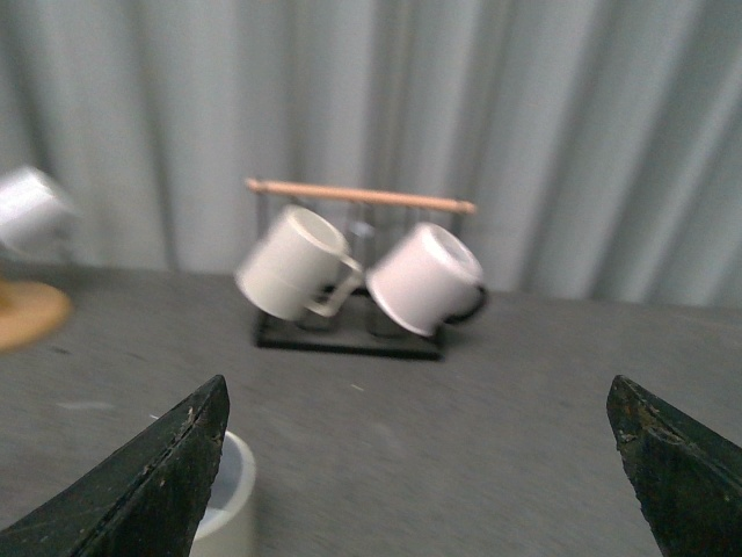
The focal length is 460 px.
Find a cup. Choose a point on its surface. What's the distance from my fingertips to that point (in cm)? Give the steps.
Where the fingertips would meet: at (408, 388), depth ≈ 10.0 cm
Cup: at (426, 284), depth ≈ 46.1 cm
Forward = object depth − fingertip depth = 46.1 − 10.0 = 36.1 cm
Right of the fingertips ≈ 4.6 cm
Down from the fingertips ≈ -2.2 cm
Straight-line distance = √(forward² + right² + down²) = √(36.1² + 4.6² + (-2.2)²) = 36.5 cm
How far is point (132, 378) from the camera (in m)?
0.47
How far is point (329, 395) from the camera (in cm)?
48.1
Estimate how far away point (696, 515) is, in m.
0.07
